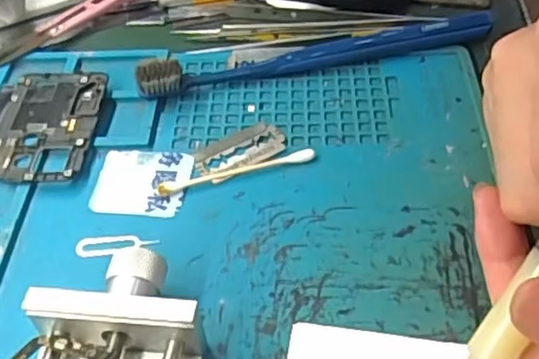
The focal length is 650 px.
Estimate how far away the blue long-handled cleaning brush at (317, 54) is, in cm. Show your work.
Edge pixels: (136, 83), (491, 31)
Actual size across the line of sight ≈ 18.3 cm
Apparent size = sqrt((491 - 136)^2 + (83 - 31)^2) = 359 px
Depth = focal length * actual size / apparent size = 650 * 18.3 / 359 = 33.1 cm
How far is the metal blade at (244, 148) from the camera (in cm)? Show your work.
Edge pixels: (191, 173), (285, 135)
Actual size across the line of sight ≈ 4.6 cm
Apparent size = sqrt((285 - 191)^2 + (173 - 135)^2) = 101 px
Depth = focal length * actual size / apparent size = 650 * 4.6 / 101 = 29.6 cm
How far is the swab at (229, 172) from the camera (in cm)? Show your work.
Edge pixels: (158, 192), (316, 153)
Actual size across the line of sight ≈ 7.2 cm
Apparent size = sqrt((316 - 158)^2 + (192 - 153)^2) = 163 px
Depth = focal length * actual size / apparent size = 650 * 7.2 / 163 = 28.7 cm
